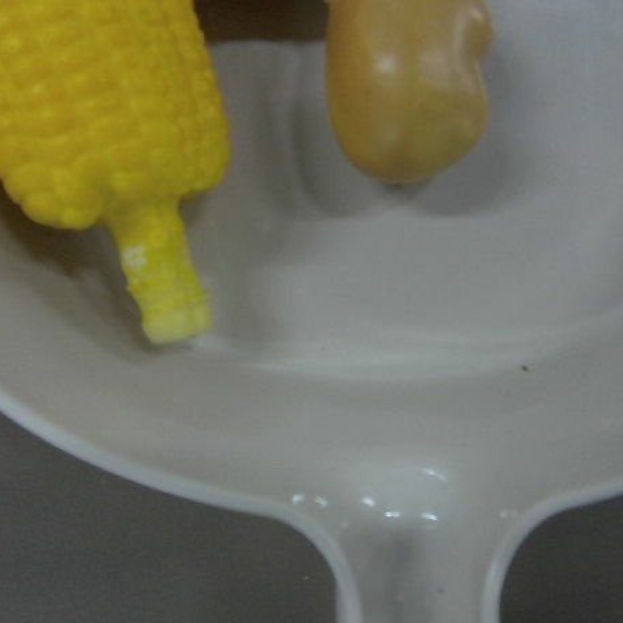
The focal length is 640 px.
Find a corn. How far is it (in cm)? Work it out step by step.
Pixel: (74, 110)
Endpoints: (3, 187), (225, 113)
Size in the image = sqrt((225 - 3)^2 + (187 - 113)^2) = 234 px
Physical size: about 5.2 cm
Depth = focal length * physical size / size in the image = 640 * 5.2 / 234 = 14.2 cm
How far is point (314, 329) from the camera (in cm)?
18.0
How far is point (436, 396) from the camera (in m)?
0.175
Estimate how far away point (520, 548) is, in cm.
20.1
